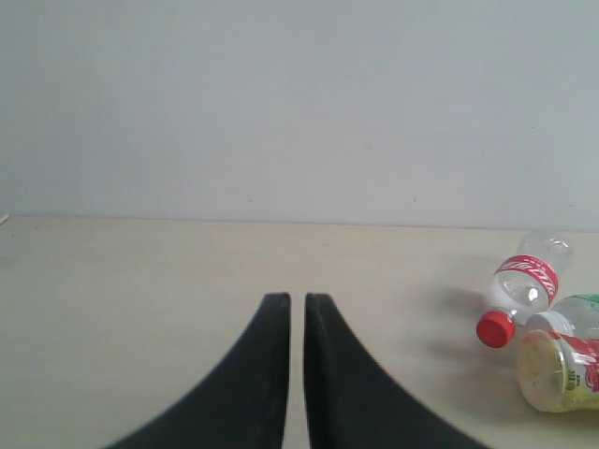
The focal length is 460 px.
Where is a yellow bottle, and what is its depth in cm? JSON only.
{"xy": [558, 365], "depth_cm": 34.7}
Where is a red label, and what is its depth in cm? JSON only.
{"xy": [531, 266], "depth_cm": 48.4}
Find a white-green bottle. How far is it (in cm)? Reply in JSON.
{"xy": [573, 317], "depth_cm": 39.4}
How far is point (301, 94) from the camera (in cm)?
61.0
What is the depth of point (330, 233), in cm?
68.7
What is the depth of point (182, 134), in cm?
63.5
